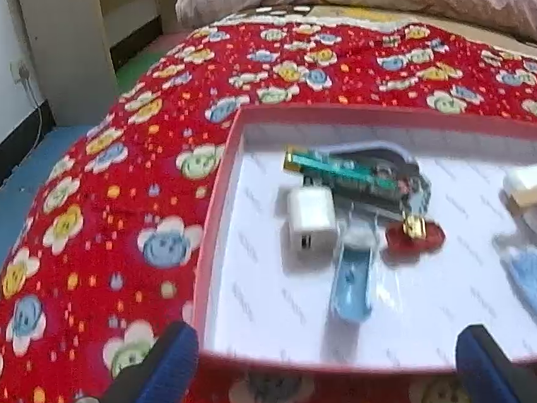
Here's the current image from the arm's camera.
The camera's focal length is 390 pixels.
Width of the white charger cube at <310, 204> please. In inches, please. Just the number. 1.0
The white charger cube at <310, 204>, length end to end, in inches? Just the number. 1.4
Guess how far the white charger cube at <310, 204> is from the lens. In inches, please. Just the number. 8.2
